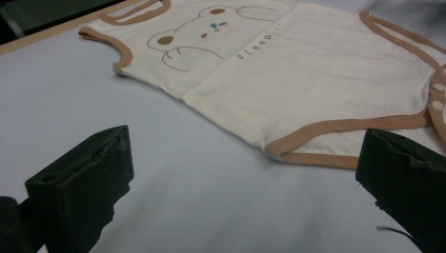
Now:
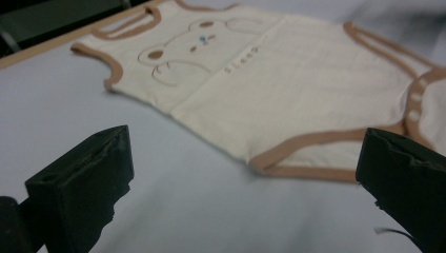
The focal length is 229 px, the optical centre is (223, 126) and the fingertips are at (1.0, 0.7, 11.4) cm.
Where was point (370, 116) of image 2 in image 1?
[391, 105]
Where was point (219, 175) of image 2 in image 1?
[233, 161]
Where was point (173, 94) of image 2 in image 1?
[184, 80]
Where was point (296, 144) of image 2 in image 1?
[313, 132]
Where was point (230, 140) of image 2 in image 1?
[245, 126]
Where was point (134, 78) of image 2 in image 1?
[143, 63]
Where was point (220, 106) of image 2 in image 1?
[233, 92]
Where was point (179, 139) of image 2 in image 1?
[191, 124]
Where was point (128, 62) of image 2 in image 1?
[138, 47]
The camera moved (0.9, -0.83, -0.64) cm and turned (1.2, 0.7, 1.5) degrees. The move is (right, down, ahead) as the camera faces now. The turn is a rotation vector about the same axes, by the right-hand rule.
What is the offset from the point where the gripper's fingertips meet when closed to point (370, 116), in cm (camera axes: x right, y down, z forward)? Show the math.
In image 1: (391, 105)
Lens distortion: small
Without the rotation = (391, 105) rotated by (-1.2, -0.7, -1.5) degrees = (386, 106)
Shift in x = 386 - 370 = 16 px
Pixels from centre = 386 - 223 = 163 px
Depth = (focal length * move right - pixels from centre * move ahead) / shift = (229 * 0.9 - 163 * (-0.64)) / 16 = (206.1 - (-104.32)) / 16 = 310.42 / 16 = 19.4 cm
Right of the camera: about 12.6 cm
Down from the camera: about -0.9 cm
From the fingertips = (right, down, depth) - fingertips = (12.6, -0.9, 19.4) - (1.0, 0.7, 11.4) = (11.6, -1.6, 8.0) cm
Is that point where the fingertips would close? no
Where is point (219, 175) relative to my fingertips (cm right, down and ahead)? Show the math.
In image 1: (233, 161)
Lens distortion: small
Without the rotation = (233, 161) rotated by (-1.2, -0.7, -1.5) degrees = (231, 166)
Shift in x = 231 - 219 = 12 px
Pixels from centre = 231 - 223 = 8 px
Depth = (focal length * move right - pixels from centre * move ahead) / shift = (229 * 0.9 - 8 * (-0.64)) / 12 = (206.1 - (-5.12)) / 12 = 211.22 / 12 = 17.6 cm
Right of the camera = (x - centre x) * depth / focal length = (219 - 223) * 17.6 / 229 = -0.3 cm
Down from the camera = (y - centre y) * depth / focal length = (175 - 126) * 17.6 / 229 = 3.8 cm
From the fingertips = (right, down, depth) - fingertips = (-0.3, 3.8, 17.6) - (1.0, 0.7, 11.4) = (-1.3, 3.1, 6.2) cm
Is that point where the fingertips would close? no
